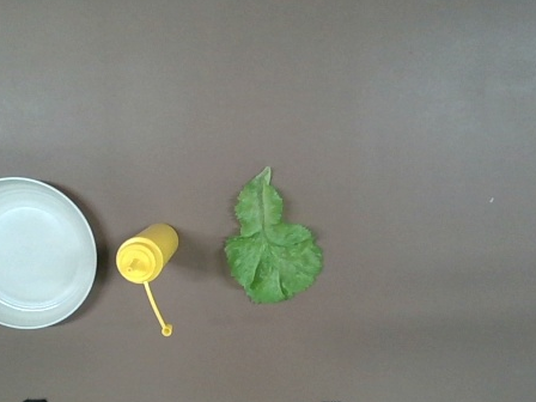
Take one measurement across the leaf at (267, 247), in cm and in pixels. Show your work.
Actual size ≈ 14.0 cm
Endpoints: (238, 202), (297, 293)
Size in pixels = √((297 - 238)² + (293 - 202)²) = 108 px
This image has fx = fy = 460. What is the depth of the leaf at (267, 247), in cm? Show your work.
Depth = focal length × actual size / size in pixels = 460 × 14.0 / 108 = 59.6 cm
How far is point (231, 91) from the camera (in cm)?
56.7
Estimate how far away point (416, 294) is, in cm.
60.0
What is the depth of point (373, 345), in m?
0.614
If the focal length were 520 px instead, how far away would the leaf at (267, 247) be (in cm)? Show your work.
Depth = focal length × actual size / size in pixels = 520 × 14.0 / 108 = 67.4 cm
